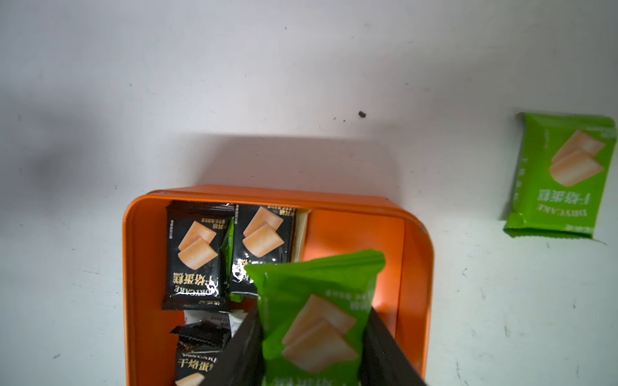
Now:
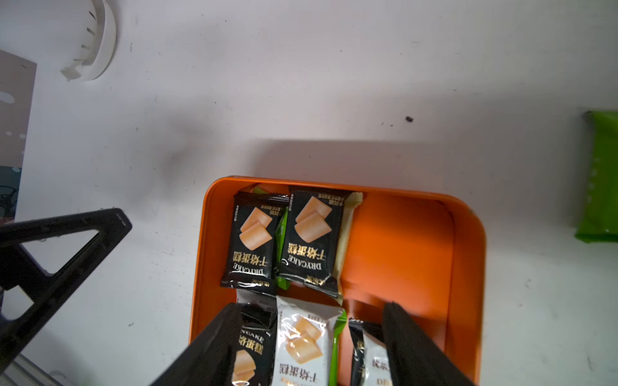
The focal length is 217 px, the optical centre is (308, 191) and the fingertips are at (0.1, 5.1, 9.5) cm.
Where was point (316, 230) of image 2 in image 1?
[267, 243]
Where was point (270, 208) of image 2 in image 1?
[213, 221]
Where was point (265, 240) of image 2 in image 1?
[210, 258]
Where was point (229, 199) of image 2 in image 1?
[160, 213]
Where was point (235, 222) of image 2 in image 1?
[171, 240]
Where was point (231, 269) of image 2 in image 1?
[172, 292]
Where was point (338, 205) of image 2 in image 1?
[289, 215]
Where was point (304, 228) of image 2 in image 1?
[254, 242]
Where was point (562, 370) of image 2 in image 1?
[486, 339]
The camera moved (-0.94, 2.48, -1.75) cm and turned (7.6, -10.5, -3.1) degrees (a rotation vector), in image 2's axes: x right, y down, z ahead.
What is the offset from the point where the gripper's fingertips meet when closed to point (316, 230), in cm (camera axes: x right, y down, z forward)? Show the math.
Match in image 1: (267, 243)
Lens distortion: small
With the camera's turn undone = (267, 243) rotated by (-7.6, 10.5, 3.1) degrees = (303, 272)
Parallax in y = 272 - 230 = 42 px
Pixels from centre = 272 - 191 = 81 px
Depth = (focal length * move down - pixels from centre * move ahead) / parallax = (217 * 2.48 - 81 * (-1.75)) / 42 = (538.16 - (-141.75)) / 42 = 679.91 / 42 = 16.2 cm
Right of the camera ≈ 0.6 cm
Down from the camera ≈ 2.7 cm
Offset = (right, down, depth) - fingertips = (0.6, 2.7, 16.2) - (0.1, 5.1, 9.5) = (0.5, -2.4, 6.7) cm
Would closing now pinch that exact spot? no
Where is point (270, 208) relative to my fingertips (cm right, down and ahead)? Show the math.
Match in image 1: (213, 221)
Lens distortion: small
With the camera's turn undone = (213, 221) rotated by (-7.6, 10.5, 3.1) degrees = (253, 244)
Parallax in y = 244 - 208 = 36 px
Pixels from centre = 244 - 191 = 53 px
Depth = (focal length * move down - pixels from centre * move ahead) / parallax = (217 * 2.48 - 53 * (-1.75)) / 36 = (538.16 - (-92.75)) / 36 = 630.91 / 36 = 17.5 cm
Right of the camera = (x - centre x) * depth / focal length = (270 - 308) * 17.5 / 217 = -3.1 cm
Down from the camera = (y - centre y) * depth / focal length = (208 - 191) * 17.5 / 217 = 1.4 cm
Offset = (right, down, depth) - fingertips = (-3.1, 1.4, 17.5) - (0.1, 5.1, 9.5) = (-3.2, -3.7, 8.0) cm
Would closing now pinch that exact spot? no
